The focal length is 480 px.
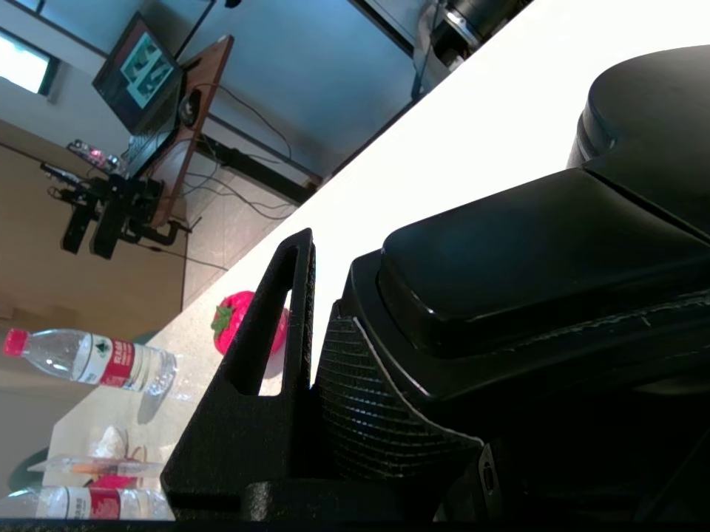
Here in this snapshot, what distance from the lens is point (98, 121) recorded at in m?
3.287

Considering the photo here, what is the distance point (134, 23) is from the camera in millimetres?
1319

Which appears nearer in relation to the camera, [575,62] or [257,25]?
[575,62]

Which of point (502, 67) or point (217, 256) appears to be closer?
point (502, 67)

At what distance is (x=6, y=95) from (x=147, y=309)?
157.3 cm

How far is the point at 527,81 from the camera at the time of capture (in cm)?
38.8

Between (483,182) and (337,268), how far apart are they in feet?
0.553

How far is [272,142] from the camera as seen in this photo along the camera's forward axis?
1.912 meters

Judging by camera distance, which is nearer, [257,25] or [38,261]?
[257,25]

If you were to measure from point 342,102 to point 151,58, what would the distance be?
718mm

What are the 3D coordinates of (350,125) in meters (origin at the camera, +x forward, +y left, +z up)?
(1.908, 0.022, 0.557)

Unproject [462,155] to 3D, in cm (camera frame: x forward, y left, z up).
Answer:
(41.1, -9.0, 9.3)

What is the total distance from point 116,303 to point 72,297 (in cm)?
22.9

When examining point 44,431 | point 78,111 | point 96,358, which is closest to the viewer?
point 96,358

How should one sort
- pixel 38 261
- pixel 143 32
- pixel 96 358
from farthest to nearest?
1. pixel 38 261
2. pixel 143 32
3. pixel 96 358

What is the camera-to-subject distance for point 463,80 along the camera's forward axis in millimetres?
438

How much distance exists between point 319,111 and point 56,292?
1.616 m

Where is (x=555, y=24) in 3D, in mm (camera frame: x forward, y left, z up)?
(393, -160, 195)

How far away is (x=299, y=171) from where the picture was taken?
2018 mm

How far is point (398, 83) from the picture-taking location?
5.876 ft

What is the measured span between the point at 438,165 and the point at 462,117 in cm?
4.6

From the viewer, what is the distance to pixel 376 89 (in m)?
1.795

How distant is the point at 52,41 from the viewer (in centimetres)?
145.5
